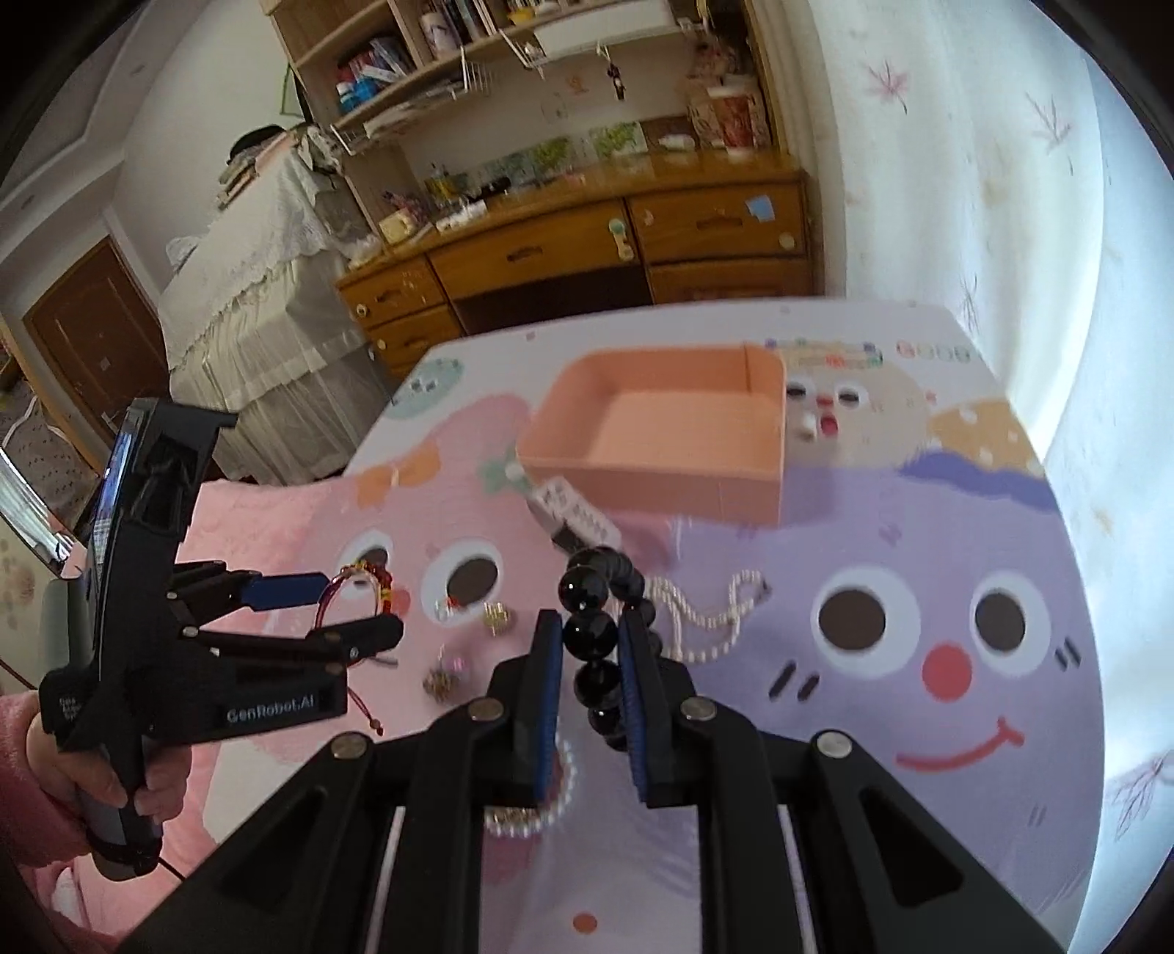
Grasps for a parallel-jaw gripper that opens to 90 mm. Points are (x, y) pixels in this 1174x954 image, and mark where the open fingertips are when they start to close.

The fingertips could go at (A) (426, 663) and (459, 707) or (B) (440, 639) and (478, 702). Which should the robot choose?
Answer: A

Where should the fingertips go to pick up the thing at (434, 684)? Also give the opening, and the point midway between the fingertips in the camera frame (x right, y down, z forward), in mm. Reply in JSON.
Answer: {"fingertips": [[431, 666], [456, 702]], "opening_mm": 34, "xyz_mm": [-92, 113, 258]}

